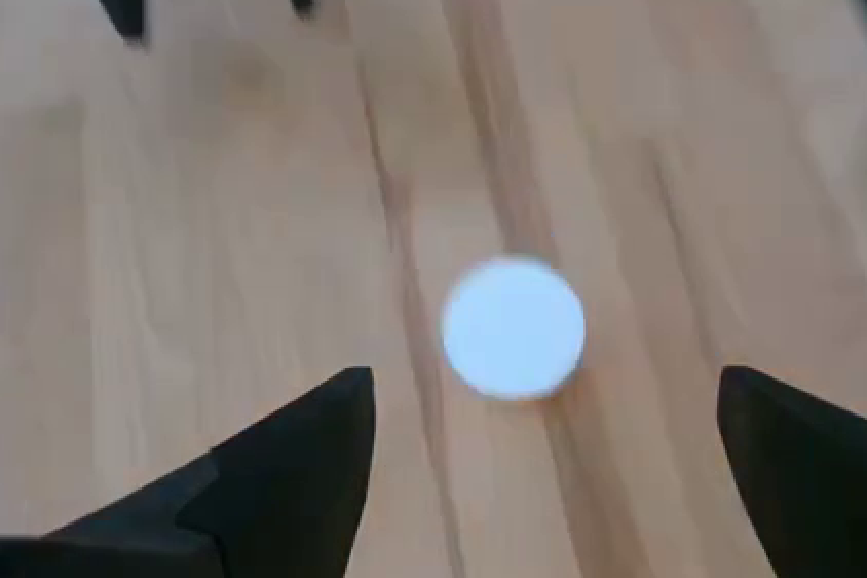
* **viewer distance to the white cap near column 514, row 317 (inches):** 8.3
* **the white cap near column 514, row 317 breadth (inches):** 1.8
